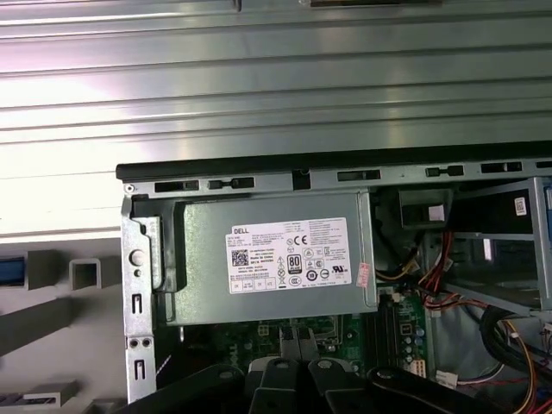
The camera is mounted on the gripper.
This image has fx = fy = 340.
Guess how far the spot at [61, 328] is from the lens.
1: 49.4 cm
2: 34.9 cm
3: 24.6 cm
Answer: 2
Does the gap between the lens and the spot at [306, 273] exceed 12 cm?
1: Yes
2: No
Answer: 1
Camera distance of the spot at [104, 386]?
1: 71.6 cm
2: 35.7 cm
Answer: 2
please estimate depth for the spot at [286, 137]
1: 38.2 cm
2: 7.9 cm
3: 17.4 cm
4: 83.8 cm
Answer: 1
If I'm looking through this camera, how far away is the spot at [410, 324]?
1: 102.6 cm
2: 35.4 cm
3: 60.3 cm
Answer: 2
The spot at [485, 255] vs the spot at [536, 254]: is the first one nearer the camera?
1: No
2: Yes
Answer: 1
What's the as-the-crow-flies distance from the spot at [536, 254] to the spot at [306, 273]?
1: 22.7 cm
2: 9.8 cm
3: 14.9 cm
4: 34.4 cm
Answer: 3
